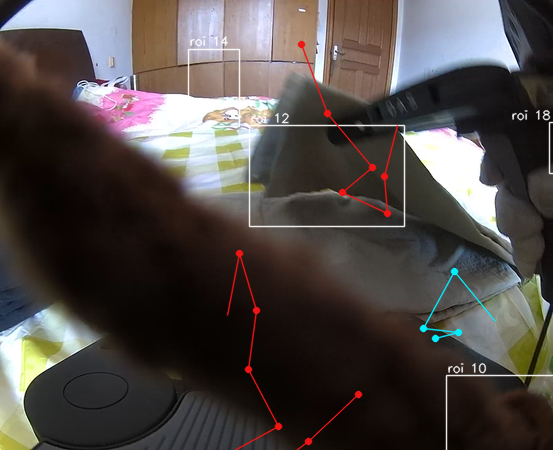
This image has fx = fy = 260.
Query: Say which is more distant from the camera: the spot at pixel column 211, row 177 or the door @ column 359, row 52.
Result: The door @ column 359, row 52.
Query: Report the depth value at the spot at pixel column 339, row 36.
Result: 223 cm.
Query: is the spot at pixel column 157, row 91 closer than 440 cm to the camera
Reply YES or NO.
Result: YES.
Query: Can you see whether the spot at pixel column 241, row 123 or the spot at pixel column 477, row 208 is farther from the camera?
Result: The spot at pixel column 241, row 123.
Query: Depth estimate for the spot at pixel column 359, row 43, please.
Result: 230 cm.
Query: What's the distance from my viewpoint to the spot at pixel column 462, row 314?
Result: 19 cm.
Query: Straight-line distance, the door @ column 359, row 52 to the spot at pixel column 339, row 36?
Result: 32 cm.
